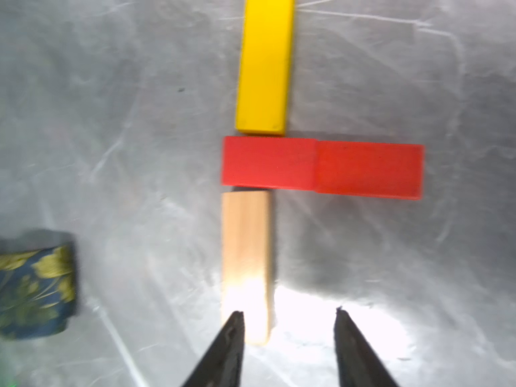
The plain wood bar at (245, 256): nearer than 0.02 metres to the end effector's fingertips? Return a boolean.

false

Relative to the gripper, how far over to the left or right is the yellow bar at (265, 65)? A rough figure will do.

left by 0.01 metres

By how much should the gripper move forward to bring its tips level with the yellow bar at (265, 65)? A rough figure will do.

~0.10 metres

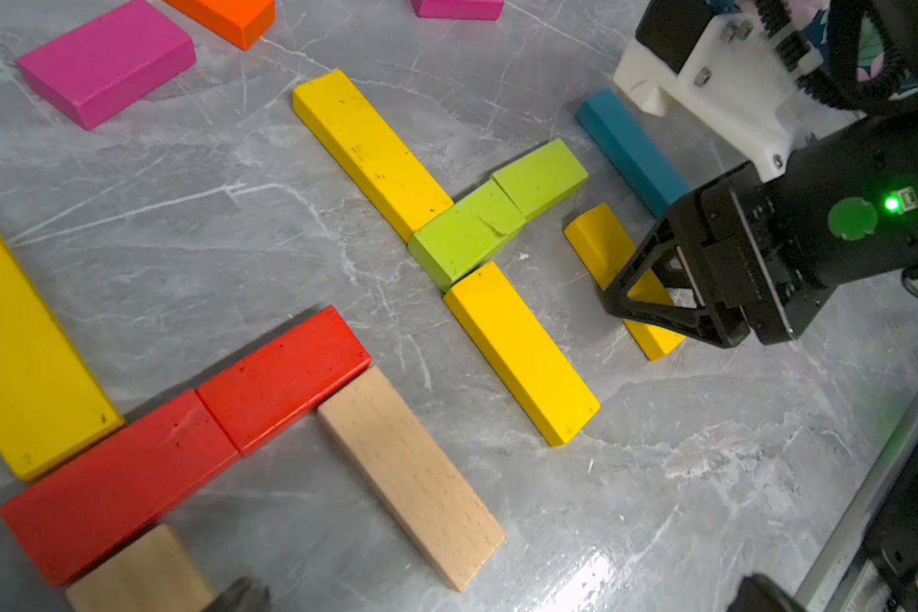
The lime blocks at (497, 216): nearer than 0.4 metres to the end effector's fingertips? Return a boolean.

true

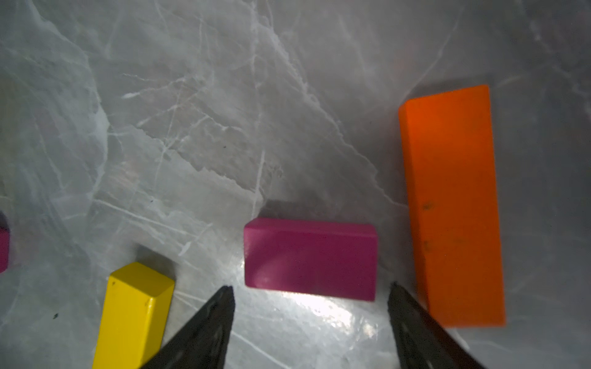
The magenta block at (309, 258): nearer than 0.008 metres to the end effector's fingertips? Return a boolean.

false

